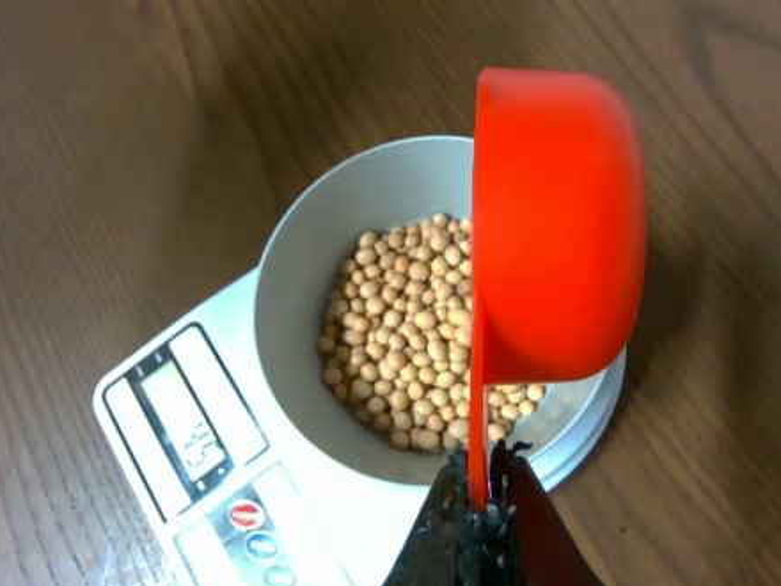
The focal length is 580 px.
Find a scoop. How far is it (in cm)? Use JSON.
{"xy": [558, 166], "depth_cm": 9.4}
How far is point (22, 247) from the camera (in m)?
0.294
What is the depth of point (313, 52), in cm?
31.9
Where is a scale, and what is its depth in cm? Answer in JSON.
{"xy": [279, 526], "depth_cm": 23.0}
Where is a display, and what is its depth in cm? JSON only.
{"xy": [192, 437], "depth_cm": 24.4}
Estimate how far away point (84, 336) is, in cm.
27.9
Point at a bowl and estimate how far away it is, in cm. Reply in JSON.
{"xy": [400, 183], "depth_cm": 21.6}
